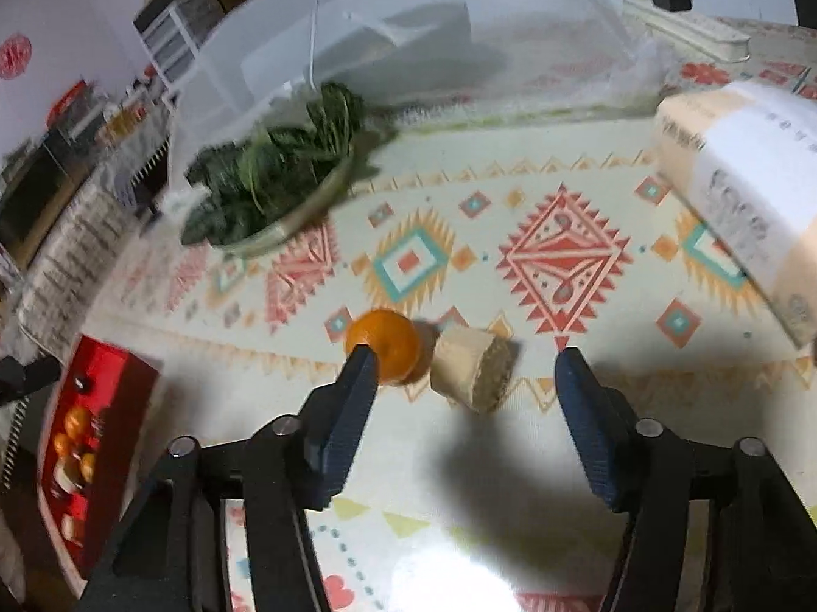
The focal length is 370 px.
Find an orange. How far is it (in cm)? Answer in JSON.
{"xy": [390, 334], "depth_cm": 16.0}
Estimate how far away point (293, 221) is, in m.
0.270
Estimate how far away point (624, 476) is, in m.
0.065
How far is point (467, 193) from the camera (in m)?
0.250
